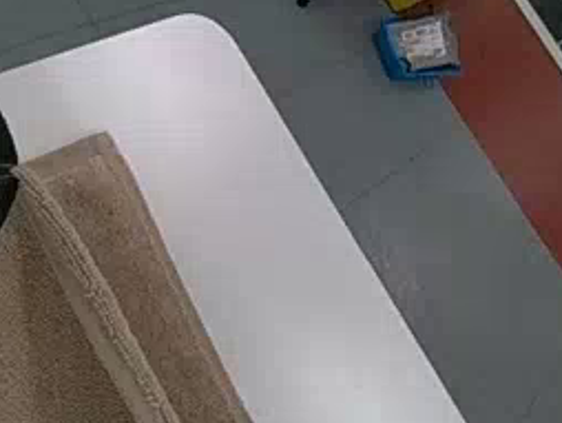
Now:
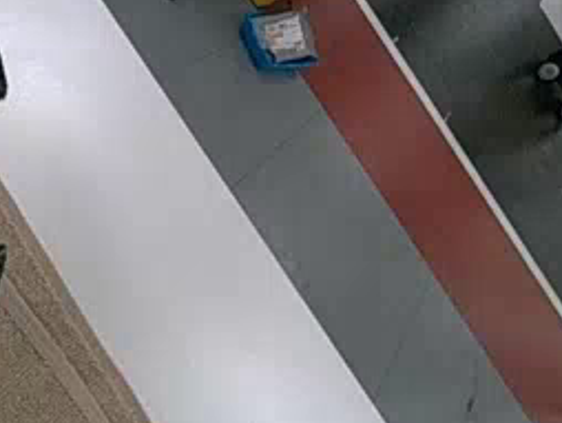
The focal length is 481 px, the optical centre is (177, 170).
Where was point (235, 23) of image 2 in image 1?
[368, 30]
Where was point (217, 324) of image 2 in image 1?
[328, 360]
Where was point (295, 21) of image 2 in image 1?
[436, 26]
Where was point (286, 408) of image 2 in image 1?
out of view
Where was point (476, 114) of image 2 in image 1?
out of view
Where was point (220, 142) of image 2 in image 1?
[344, 154]
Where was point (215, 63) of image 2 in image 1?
[344, 71]
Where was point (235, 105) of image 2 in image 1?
[363, 115]
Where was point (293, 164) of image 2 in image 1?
[423, 180]
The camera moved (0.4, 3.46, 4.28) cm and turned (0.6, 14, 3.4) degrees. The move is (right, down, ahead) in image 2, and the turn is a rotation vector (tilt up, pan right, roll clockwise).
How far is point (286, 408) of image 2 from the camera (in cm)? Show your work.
In image 1: out of view, so can't triangulate
Estimated depth ≈ 32.2 cm
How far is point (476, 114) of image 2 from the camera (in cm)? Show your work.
In image 1: out of view, so can't triangulate
Estimated depth ≈ 291.6 cm
